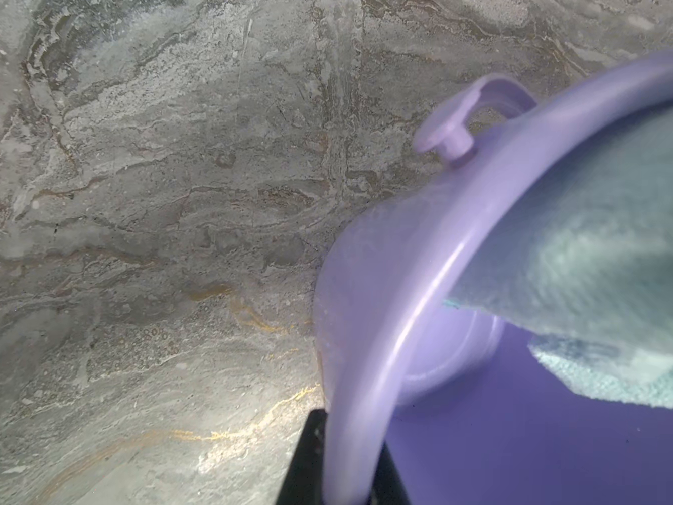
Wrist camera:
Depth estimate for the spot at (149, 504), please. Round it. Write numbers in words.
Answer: twenty-two centimetres
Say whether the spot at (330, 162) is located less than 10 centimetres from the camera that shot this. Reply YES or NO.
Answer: NO
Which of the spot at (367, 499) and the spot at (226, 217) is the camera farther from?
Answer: the spot at (226, 217)
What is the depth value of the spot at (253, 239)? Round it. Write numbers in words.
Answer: twenty-three centimetres
